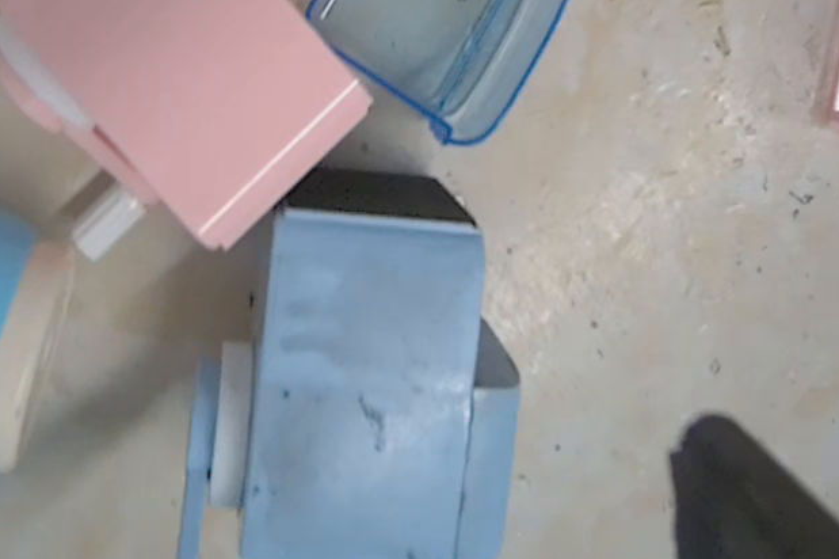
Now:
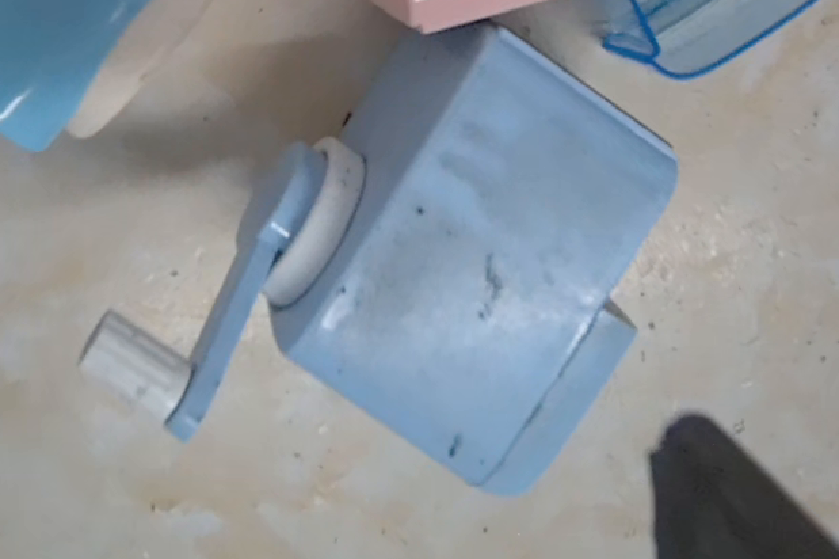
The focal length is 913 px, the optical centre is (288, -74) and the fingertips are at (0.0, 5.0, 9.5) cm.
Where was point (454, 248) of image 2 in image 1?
[328, 408]
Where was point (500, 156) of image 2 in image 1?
[329, 315]
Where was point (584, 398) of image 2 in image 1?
[503, 464]
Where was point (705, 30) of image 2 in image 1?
[498, 77]
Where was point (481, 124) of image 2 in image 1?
[301, 299]
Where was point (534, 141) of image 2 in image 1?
[352, 287]
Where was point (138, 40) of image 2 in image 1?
[2, 372]
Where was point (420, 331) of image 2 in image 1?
[335, 486]
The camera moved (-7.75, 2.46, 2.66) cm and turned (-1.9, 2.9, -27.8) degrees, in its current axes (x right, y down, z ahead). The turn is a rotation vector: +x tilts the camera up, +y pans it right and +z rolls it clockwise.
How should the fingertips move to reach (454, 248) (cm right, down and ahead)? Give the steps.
In image 1: (328, 408)
Lens distortion: small
Without the rotation = (328, 408) rotated by (1.9, -2.9, 27.8) degrees = (64, 326)
Shift in x = 64 - 454 = -390 px
Pixels from centre = 64 - 288 = -224 px
Depth = (focal length * move right - pixels from centre * move ahead) / shift = (913 * (-7.75) - (-224) * 2.66) / (-390) = (-7075.75 - (-595.84)) / (-390) = -6479.91 / (-390) = 16.6 cm
Right of the camera: about 3.0 cm
Down from the camera: about 5.4 cm
From the fingertips = (right, down, depth) - fingertips = (3.0, 5.4, 16.6) - (0.0, 5.0, 9.5) = (3.0, 0.4, 7.1) cm
If I closed now, would that point be between the fingertips? no
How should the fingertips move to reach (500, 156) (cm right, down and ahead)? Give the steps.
In image 1: (329, 315)
Lens distortion: small
Without the rotation = (329, 315) rotated by (1.9, -2.9, 27.8) degrees = (107, 246)
Shift in x = 107 - 500 = -393 px
Pixels from centre = 107 - 288 = -181 px
Depth = (focal length * move right - pixels from centre * move ahead) / shift = (913 * (-7.75) - (-181) * 2.66) / (-393) = (-7075.75 - (-481.46)) / (-393) = -6594.29 / (-393) = 16.8 cm
Right of the camera: about 3.9 cm
Down from the camera: about 3.9 cm
From the fingertips = (right, down, depth) - fingertips = (3.9, 3.9, 16.8) - (0.0, 5.0, 9.5) = (3.9, -1.1, 7.3) cm
If I closed now, would that point be between the fingertips? no
